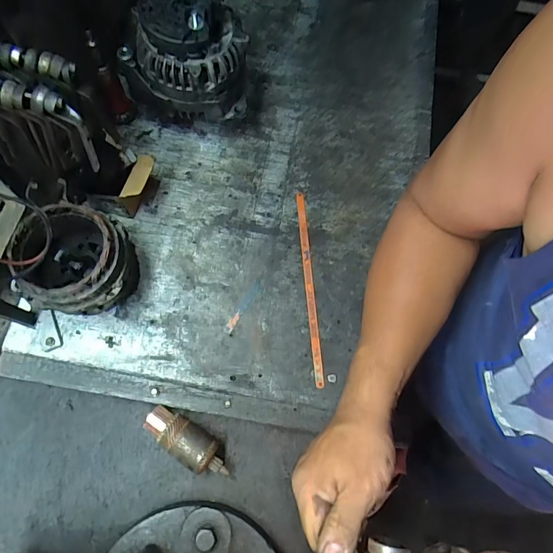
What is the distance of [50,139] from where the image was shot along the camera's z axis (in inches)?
16.49

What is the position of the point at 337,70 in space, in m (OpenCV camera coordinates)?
(0.116, -0.390, 0.735)

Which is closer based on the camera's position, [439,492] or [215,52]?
[215,52]

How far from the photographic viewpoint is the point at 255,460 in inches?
20.94

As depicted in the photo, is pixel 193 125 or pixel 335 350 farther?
pixel 193 125

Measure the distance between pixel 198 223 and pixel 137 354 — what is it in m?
0.217

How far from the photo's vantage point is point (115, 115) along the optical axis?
0.637m

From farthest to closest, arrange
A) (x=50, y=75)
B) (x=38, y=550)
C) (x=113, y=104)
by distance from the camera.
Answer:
(x=113, y=104)
(x=38, y=550)
(x=50, y=75)

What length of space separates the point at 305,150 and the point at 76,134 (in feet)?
1.245

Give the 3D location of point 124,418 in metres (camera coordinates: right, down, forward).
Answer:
(-0.214, 0.200, 0.549)

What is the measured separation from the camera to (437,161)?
0.362 meters

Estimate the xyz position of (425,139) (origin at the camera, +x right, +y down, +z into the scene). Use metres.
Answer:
(0.265, -0.243, 0.690)

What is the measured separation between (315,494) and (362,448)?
0.169 ft

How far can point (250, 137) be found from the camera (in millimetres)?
670

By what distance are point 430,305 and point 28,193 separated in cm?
53.0

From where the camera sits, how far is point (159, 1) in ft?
1.668

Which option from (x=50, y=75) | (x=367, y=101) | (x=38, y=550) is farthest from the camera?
(x=367, y=101)

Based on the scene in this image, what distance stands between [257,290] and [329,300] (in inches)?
4.32

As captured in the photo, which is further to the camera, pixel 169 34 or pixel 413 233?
pixel 169 34

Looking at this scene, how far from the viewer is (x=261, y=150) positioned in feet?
2.182

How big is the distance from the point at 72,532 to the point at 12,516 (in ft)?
0.271

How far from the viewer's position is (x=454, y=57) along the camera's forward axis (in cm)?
127.6

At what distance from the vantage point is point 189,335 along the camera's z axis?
1.837ft
